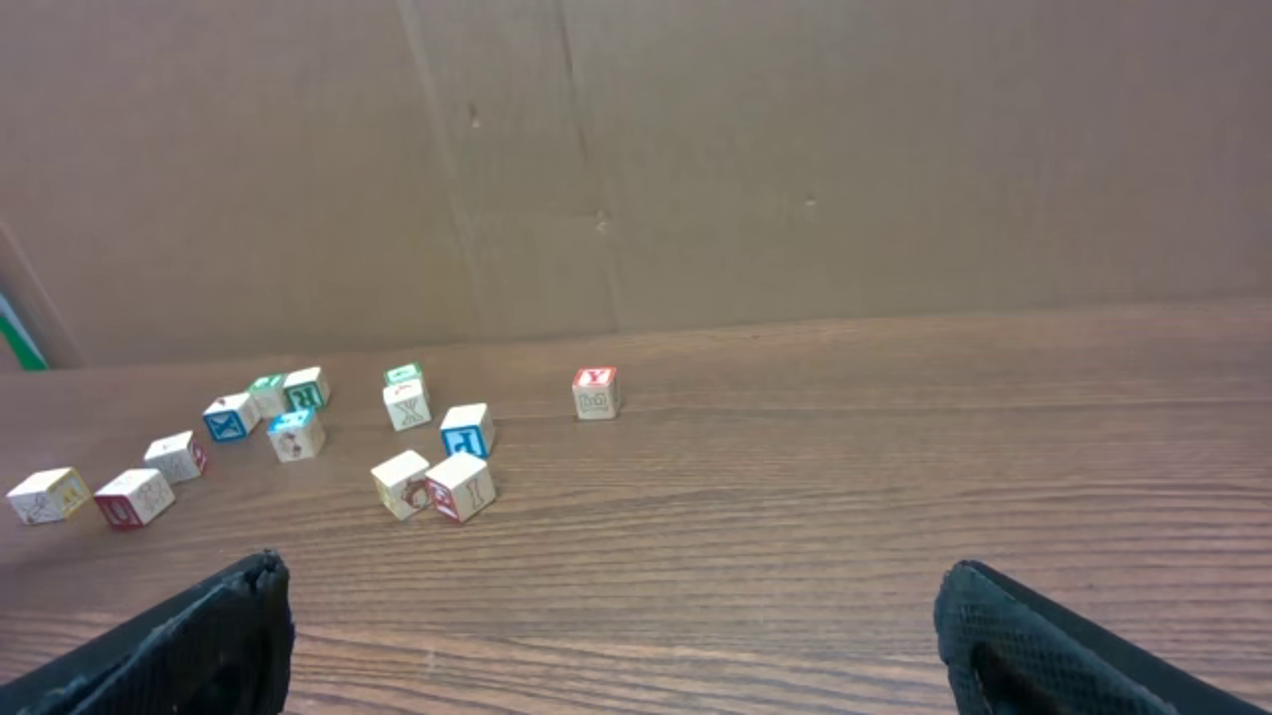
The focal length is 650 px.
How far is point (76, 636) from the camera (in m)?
0.379
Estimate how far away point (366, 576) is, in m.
0.386
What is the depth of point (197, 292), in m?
0.779
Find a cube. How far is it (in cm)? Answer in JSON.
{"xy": [50, 493], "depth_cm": 48.9}
